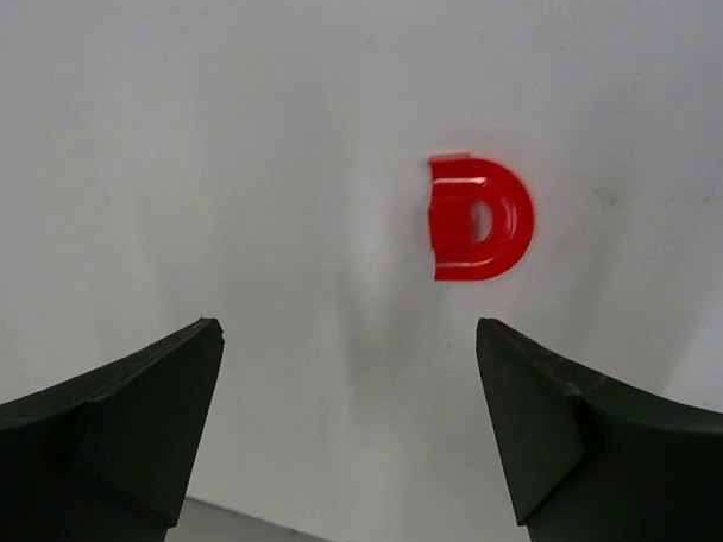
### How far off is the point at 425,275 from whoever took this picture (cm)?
About 21.4 cm.

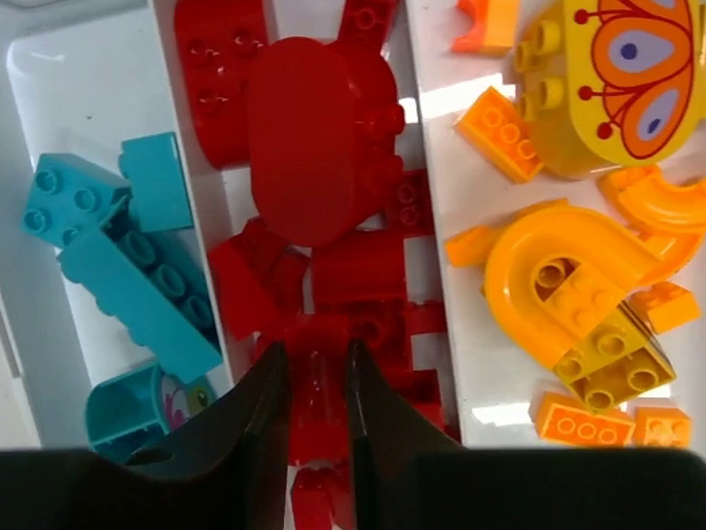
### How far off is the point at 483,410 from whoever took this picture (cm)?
About 21.5 cm.

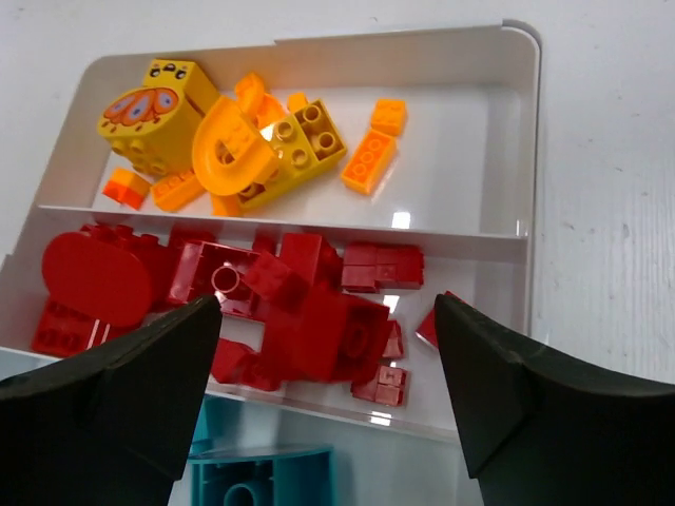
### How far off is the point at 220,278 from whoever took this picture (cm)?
About 19.4 cm.

